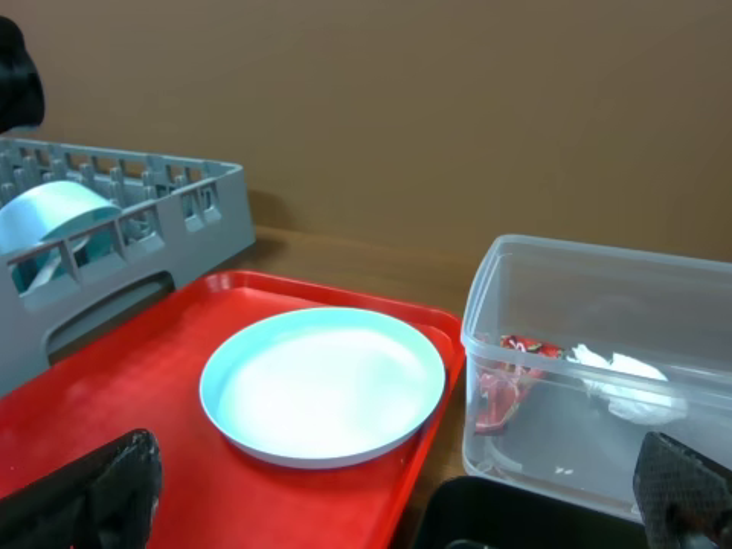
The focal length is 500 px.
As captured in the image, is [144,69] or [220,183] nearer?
[220,183]

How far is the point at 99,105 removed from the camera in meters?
0.754

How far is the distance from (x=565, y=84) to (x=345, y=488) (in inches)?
17.71

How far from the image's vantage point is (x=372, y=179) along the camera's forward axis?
63.7 centimetres

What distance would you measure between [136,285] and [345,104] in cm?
31.7

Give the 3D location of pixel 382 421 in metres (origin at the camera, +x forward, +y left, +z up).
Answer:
(0.356, -0.012, -0.106)

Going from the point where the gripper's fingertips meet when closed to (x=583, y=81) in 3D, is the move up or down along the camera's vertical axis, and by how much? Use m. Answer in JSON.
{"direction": "up", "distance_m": 0.237}

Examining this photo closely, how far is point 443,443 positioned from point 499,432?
1.96 inches

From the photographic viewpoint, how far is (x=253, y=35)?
2.028 ft

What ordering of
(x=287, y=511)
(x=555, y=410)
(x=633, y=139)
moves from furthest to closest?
1. (x=633, y=139)
2. (x=287, y=511)
3. (x=555, y=410)

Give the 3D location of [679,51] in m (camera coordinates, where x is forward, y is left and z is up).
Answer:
(0.458, -0.306, 0.218)

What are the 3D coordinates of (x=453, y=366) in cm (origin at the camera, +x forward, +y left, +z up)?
(41.0, -7.4, -7.7)

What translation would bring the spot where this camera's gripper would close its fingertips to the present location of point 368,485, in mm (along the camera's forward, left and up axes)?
(215, 4, -98)

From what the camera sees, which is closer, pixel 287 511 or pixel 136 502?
pixel 136 502

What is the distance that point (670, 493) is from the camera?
80 millimetres

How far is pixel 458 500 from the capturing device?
0.263 meters

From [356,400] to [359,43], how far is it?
41.3cm

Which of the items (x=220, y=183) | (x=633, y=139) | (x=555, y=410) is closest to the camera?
(x=555, y=410)

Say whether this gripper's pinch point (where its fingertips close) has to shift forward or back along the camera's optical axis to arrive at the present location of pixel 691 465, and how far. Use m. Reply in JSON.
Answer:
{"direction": "back", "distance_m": 0.020}

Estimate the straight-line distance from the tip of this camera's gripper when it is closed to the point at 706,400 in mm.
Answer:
213

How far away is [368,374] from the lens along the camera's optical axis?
1.331ft

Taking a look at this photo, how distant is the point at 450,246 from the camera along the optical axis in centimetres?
63.4

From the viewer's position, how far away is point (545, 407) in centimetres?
27.2

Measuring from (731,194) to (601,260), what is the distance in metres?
0.228

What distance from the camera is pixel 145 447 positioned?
93 millimetres

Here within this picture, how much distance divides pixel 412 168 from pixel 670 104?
11.26 inches
